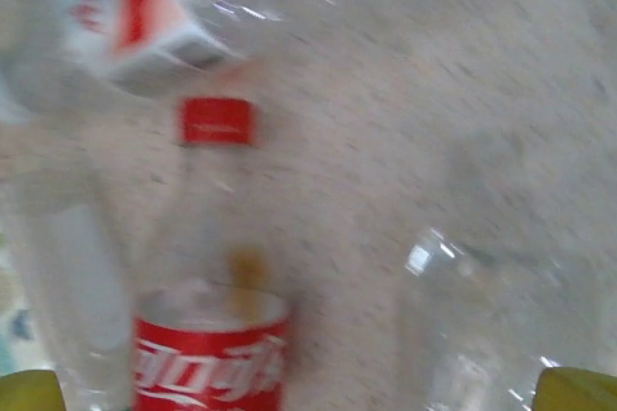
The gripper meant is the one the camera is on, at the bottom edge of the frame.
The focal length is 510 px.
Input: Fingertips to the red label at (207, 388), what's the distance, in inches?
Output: 4 in
